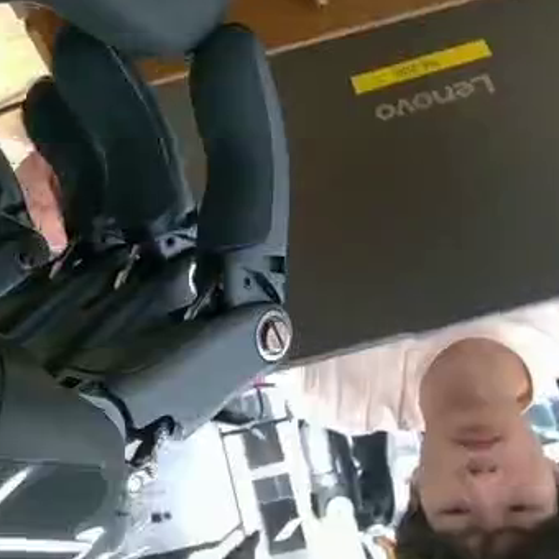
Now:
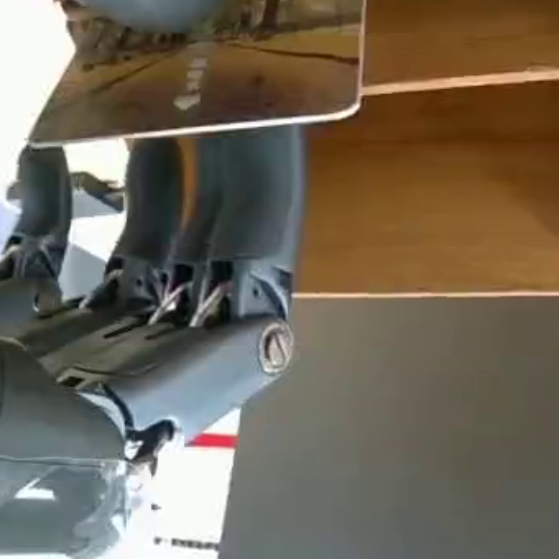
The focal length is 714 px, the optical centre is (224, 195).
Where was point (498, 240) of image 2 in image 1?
[267, 18]
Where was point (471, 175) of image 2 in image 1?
out of view
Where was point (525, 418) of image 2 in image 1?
[324, 186]
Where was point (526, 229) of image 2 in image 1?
[282, 7]
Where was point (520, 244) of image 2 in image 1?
[280, 17]
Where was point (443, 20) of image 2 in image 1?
out of view
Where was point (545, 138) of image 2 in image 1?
out of view
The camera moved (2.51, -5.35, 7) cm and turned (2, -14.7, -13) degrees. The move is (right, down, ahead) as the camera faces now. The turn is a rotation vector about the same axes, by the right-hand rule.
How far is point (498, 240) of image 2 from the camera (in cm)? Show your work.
Match in image 1: (267, 18)
Lens distortion: small
Corrected for the turn = (267, 18) rotated by (-2, 14.7, 13) degrees = (494, 71)
Disparity in y = 71 − 240 = -169 px
Pixels from centre = 71 − 195 = -124 px
Depth = (focal length × move down − pixels from centre × move ahead) ÷ disparity = (714 × (-5.35) − (-124) × 7) ÷ (-169) = (-3819.9 − (-868)) ÷ (-169) = -2951.9 ÷ (-169) = 17.5 cm
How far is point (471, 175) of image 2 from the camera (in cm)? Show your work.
Match in image 1: out of view, so can't triangulate
Depth by eye ≈ 18.1 cm
